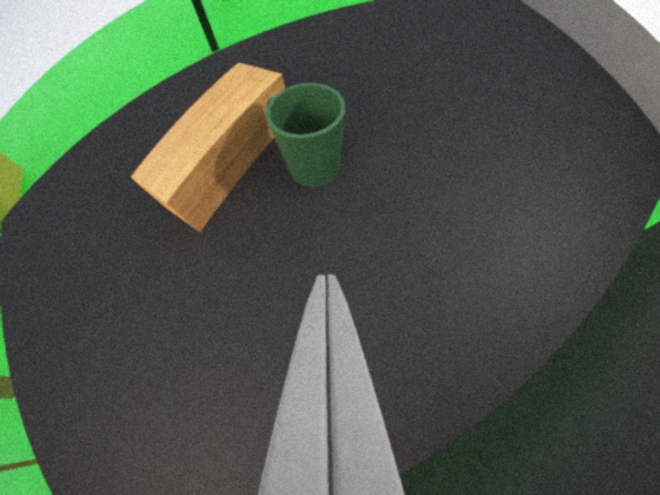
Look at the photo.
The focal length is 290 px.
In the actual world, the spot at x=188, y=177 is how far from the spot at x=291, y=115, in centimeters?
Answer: 13.1 centimeters
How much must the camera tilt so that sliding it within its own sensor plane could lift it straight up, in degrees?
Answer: 72°
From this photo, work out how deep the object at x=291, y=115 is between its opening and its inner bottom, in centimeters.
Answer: 9.9 centimeters
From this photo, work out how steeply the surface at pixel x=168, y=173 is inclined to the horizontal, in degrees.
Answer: 0°
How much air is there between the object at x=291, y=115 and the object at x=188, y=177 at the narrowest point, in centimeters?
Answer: 0.8 centimeters
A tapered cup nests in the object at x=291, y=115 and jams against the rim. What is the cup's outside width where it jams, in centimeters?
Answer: 7.0 centimeters
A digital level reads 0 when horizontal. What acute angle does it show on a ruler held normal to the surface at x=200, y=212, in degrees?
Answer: 0°
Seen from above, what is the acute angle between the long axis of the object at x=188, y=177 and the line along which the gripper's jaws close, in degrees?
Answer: 57°
